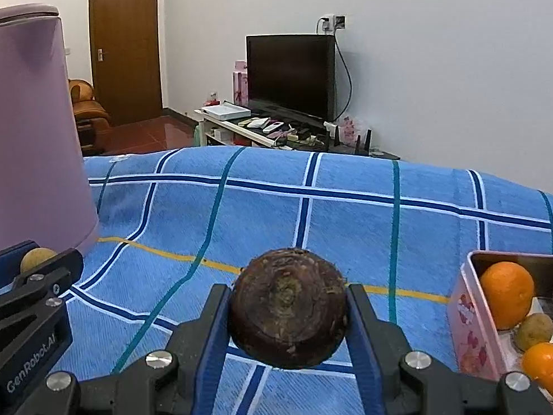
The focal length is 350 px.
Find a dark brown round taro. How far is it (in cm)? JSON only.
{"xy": [288, 316], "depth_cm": 10.2}
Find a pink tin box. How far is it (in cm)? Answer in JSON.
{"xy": [466, 313], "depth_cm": 18.5}
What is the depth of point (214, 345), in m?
0.087
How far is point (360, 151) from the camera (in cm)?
147.7
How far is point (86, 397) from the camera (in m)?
0.062
